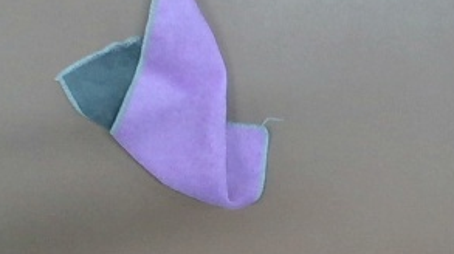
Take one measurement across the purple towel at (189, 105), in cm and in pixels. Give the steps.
True size ≈ 19.7 cm
Edges: (126, 41), (264, 182)
Apparent size = √((264 - 126)² + (182 - 41)²) = 197 px
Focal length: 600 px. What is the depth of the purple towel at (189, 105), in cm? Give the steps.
Distance = focal length × true size / apparent size = 600 × 19.7 / 197 = 60.0 cm
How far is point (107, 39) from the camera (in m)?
0.595
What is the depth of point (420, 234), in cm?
62.2
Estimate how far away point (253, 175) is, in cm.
61.0
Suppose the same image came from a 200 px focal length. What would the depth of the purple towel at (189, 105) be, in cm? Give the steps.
Distance = focal length × true size / apparent size = 200 × 19.7 / 197 = 20.0 cm
